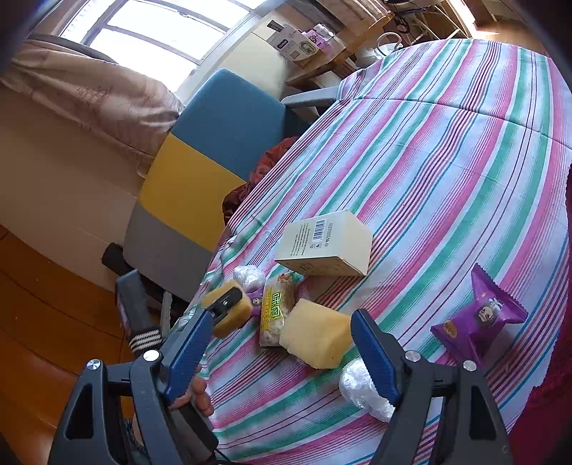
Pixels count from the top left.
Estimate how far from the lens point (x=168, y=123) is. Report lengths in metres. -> That's 0.825 metres.
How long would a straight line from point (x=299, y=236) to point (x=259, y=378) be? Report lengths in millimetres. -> ~196 millimetres
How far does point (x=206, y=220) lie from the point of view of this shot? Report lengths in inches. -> The camera is 38.0 inches from point (x=206, y=220).
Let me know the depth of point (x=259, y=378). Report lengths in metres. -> Somewhere near 0.260 metres.
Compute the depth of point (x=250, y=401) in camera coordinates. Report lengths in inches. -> About 9.8 inches from the camera.
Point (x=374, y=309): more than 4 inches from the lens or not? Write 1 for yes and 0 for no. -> 1
